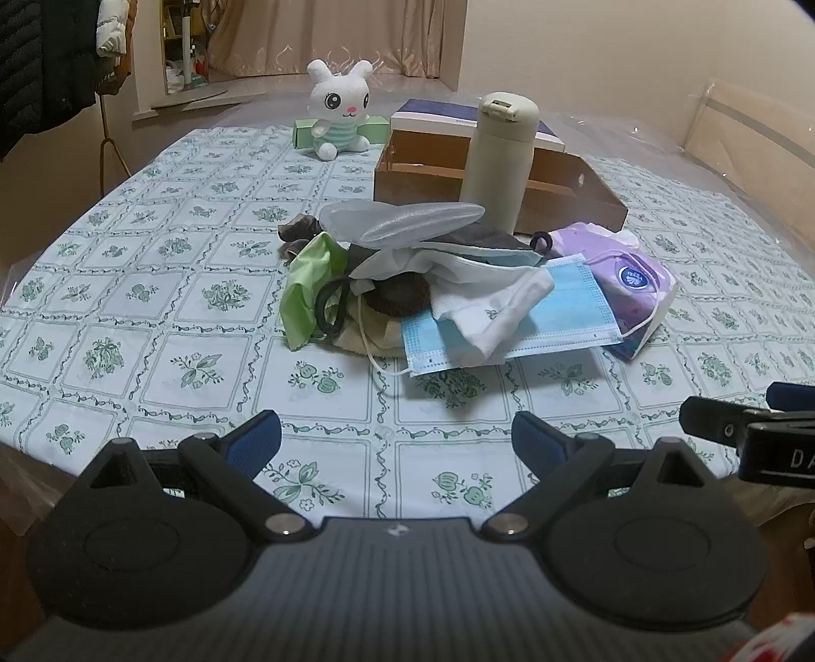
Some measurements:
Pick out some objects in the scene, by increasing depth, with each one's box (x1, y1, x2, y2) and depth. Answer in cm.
1. white cloth: [349, 249, 554, 362]; 24.9 cm
2. purple tissue pack: [551, 223, 678, 360]; 27.5 cm
3. blue face mask: [401, 254, 622, 376]; 27.7 cm
4. green cloth: [280, 232, 347, 350]; 28.3 cm
5. beige thermos bottle: [459, 92, 539, 233]; 33.4 cm
6. white bunny plush toy: [307, 60, 372, 161]; 56.7 cm
7. brown cardboard box: [374, 130, 628, 234]; 57.5 cm
8. blue and white box: [390, 99, 565, 152]; 69.7 cm
9. green box: [292, 116, 390, 149]; 70.2 cm
10. beige curtain: [204, 0, 444, 77]; 164.0 cm

